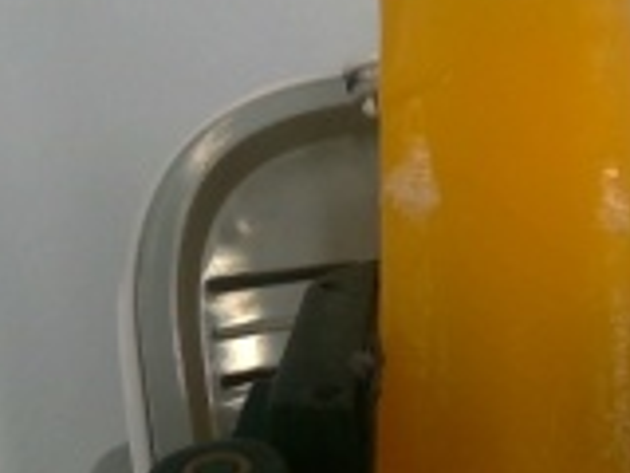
**Check which of the spot at 190,25 and the spot at 576,455 is farther from the camera. Reply in plain English.**
The spot at 190,25, I'd say.

**Is the distance from the camera to the spot at 600,285 smaller than the distance from the camera to the spot at 277,254?**
Yes

**Report the depth value at the slab @ 513,344. Report lengths in centimeters. Reply in plain English.**
The depth is 7.8cm.

**Please tell me the depth of the spot at 108,92 as seen from the camera. Report lengths in centimeters. Reply in plain English.**
Somewhere near 19.9cm.

**Tell me the distance between the camera and the spot at 584,151. Report lengths in centimeters. Reply in plain English.**
Close to 8.0cm.

